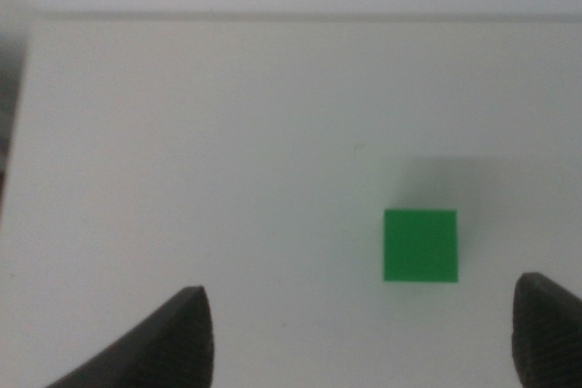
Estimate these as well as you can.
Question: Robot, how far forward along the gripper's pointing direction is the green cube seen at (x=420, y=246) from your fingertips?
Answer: 19.5 cm ahead.

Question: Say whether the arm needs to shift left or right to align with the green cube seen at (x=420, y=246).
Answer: Easy: right.

